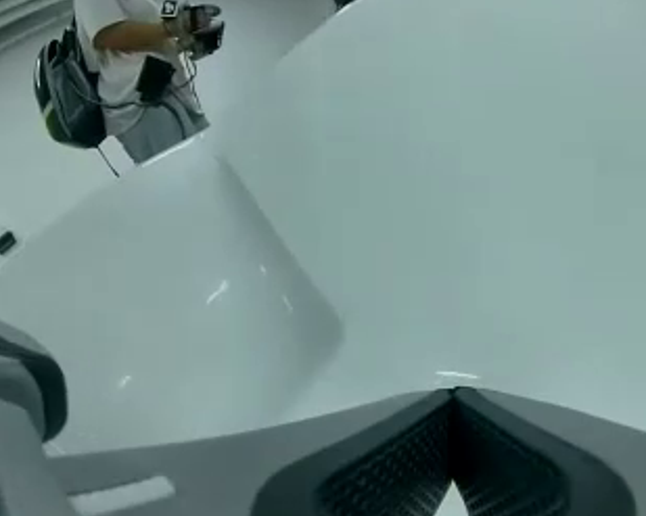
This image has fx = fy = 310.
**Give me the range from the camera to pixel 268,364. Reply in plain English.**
Around 60.0cm.

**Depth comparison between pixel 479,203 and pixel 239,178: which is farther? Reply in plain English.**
pixel 239,178

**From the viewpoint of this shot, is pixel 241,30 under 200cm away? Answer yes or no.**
no

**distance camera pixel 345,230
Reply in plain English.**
It's about 47.1cm away.

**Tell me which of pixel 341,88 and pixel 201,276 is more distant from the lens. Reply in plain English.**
Pixel 201,276, it's more distant.

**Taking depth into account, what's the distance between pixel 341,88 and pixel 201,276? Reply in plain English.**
Looks like 43.1cm.

